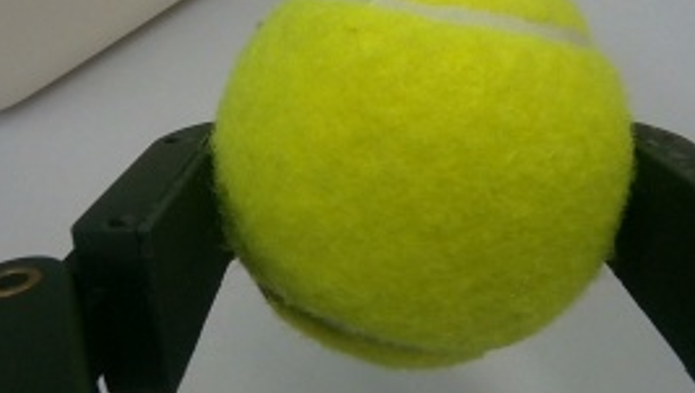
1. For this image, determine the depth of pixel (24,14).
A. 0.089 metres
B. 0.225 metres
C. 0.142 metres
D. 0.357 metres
B. 0.225 metres
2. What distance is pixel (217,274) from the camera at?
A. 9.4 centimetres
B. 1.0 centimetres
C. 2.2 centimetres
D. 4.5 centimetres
A. 9.4 centimetres
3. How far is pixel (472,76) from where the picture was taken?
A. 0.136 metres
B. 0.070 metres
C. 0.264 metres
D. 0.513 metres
B. 0.070 metres
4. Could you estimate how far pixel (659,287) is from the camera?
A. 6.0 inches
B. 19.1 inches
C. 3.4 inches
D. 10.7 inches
C. 3.4 inches
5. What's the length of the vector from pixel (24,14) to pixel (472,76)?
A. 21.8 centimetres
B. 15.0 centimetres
A. 21.8 centimetres
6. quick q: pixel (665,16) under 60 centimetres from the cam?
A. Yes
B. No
A. Yes
